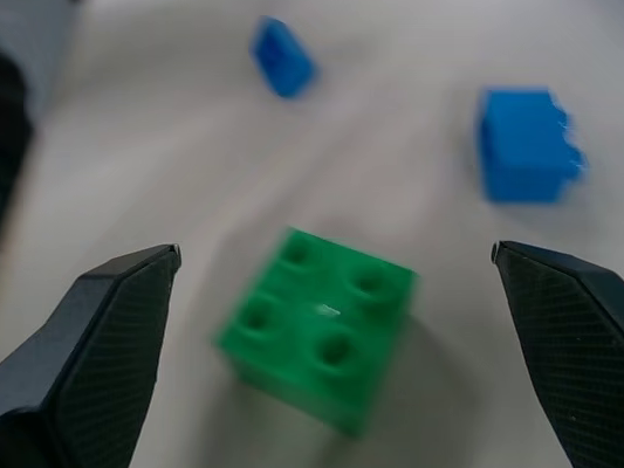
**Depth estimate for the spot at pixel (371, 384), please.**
Roughly 82 millimeters.

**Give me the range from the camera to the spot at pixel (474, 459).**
I'd say 84 millimeters.

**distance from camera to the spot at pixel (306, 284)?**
Estimated at 94 millimeters.

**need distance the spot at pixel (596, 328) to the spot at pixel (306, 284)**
Straight line: 51 millimeters.

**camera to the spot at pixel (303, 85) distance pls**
Maybe 159 millimeters.

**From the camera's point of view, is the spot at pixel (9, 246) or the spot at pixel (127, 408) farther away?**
I'd go with the spot at pixel (9, 246).

